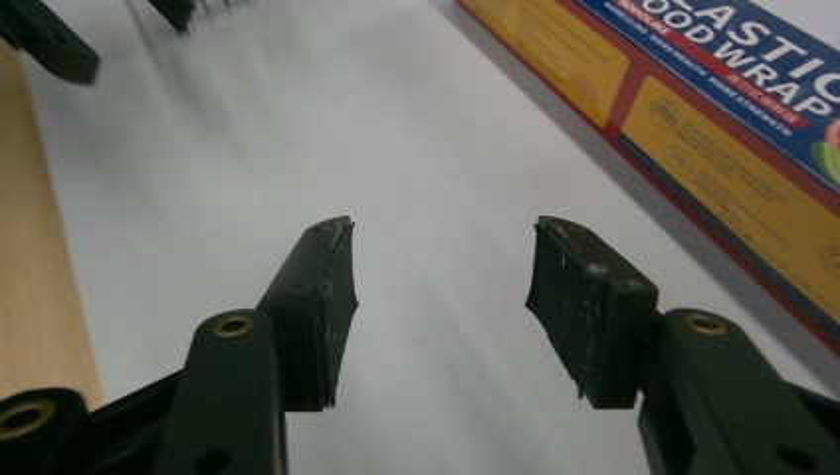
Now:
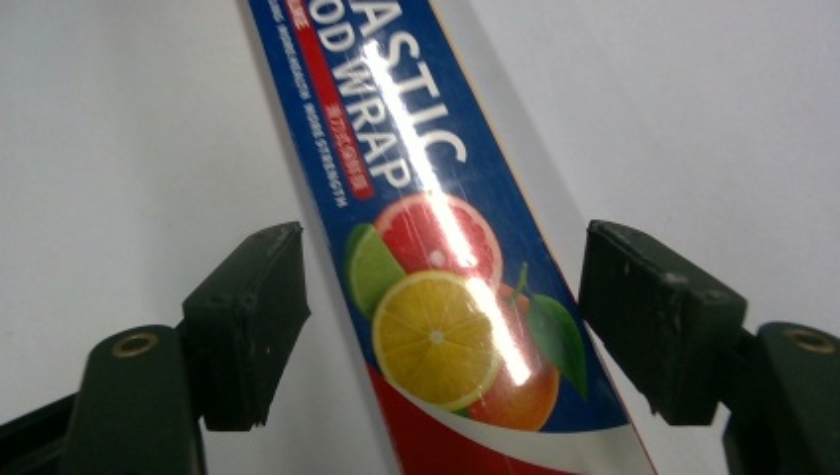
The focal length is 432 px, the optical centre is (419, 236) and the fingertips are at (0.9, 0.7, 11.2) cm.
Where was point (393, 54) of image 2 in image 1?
[750, 36]
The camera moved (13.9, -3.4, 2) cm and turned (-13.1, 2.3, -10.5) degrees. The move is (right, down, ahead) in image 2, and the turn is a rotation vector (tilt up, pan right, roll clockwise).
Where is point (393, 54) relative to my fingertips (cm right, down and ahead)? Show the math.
Same point in image 1: (750, 36)
Lens distortion: small
With the camera's turn undone = (750, 36) rotated by (13.1, -2.3, 10.5) degrees = (805, -17)
Disparity in x = 805 - 393 = 412 px
Pixels from centre = 805 - 419 = 386 px
Depth = (focal length · move right - pixels from centre · move ahead) / disparity = (432 · 13.9 - 386 · 2) / 412 = (6004.8 - 772) / 412 = 5232.8 / 412 = 12.7 cm
Right of the camera = (x - centre x) · depth / focal length = (393 - 419) · 12.7 / 432 = -0.8 cm
Down from the camera = (y - centre y) · depth / focal length = (54 - 236) · 12.7 / 432 = -5.4 cm
From the fingertips = (right, down, depth) - fingertips = (-0.8, -5.4, 12.7) - (0.9, 0.7, 11.2) = (-1.7, -6.1, 1.5) cm
If I closed now, would that point be between the fingertips? no
